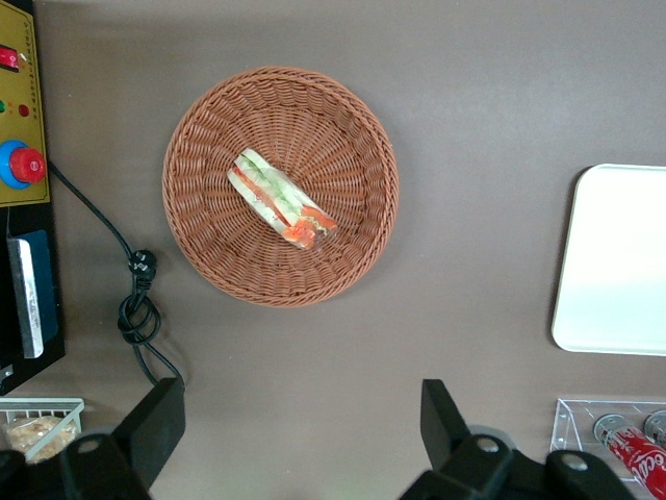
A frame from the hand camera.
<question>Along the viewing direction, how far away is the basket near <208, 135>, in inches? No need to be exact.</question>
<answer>20</answer>
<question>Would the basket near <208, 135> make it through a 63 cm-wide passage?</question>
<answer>yes</answer>
